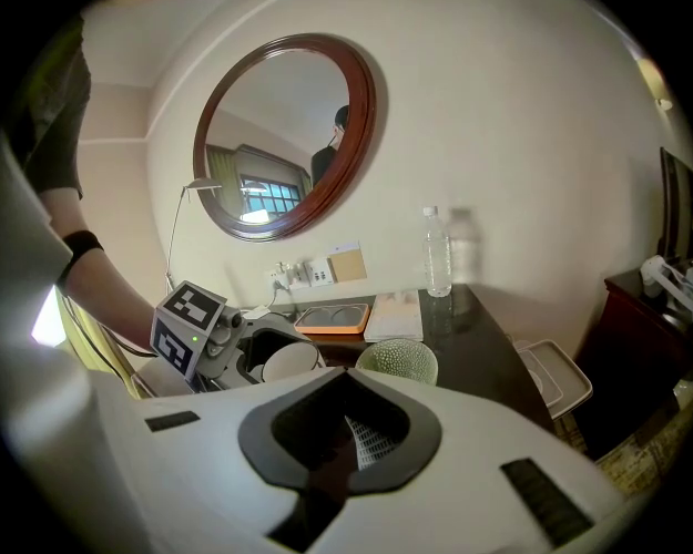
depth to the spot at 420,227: 0.415 m
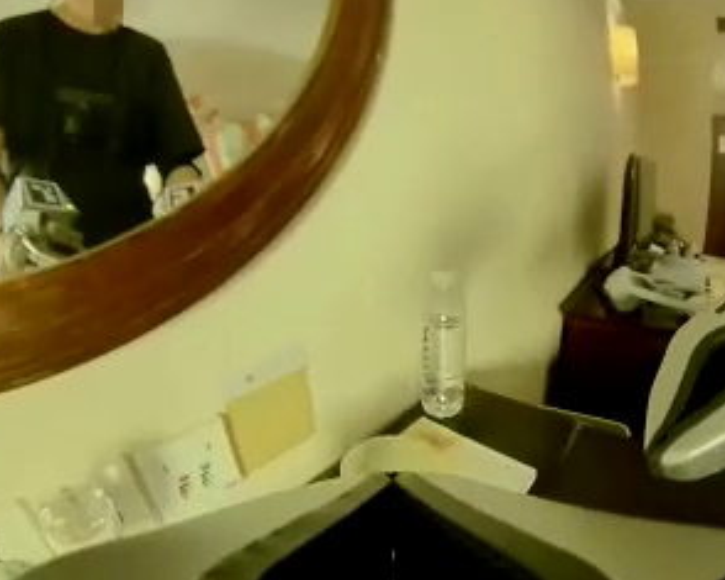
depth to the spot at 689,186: 2.953 m
